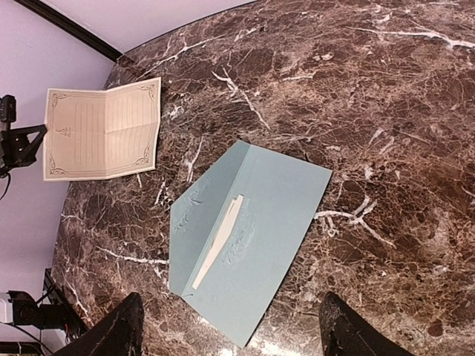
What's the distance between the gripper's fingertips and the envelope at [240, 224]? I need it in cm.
19.7cm
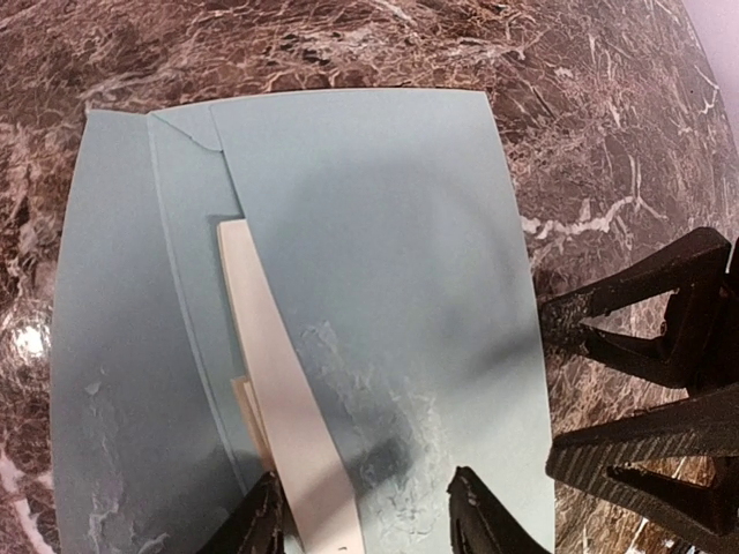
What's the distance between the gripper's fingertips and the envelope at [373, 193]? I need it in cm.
7.9cm
